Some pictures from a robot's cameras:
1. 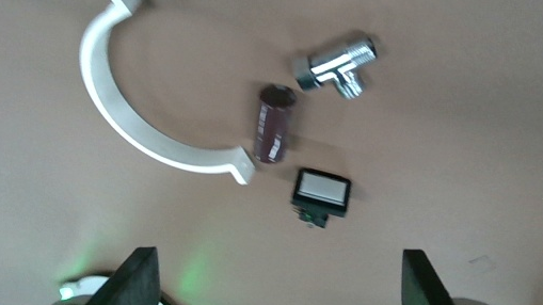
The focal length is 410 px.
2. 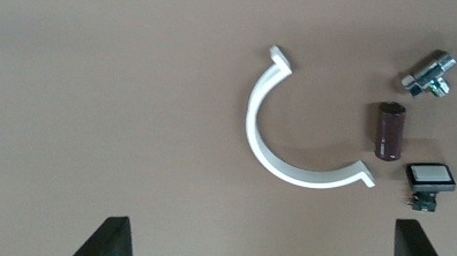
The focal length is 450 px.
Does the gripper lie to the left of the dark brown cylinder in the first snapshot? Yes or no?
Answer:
no
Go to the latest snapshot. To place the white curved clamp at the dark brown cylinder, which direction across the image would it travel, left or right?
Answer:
right
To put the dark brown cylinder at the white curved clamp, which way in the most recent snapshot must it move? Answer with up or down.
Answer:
down
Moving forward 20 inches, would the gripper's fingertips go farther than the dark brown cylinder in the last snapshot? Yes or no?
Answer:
yes
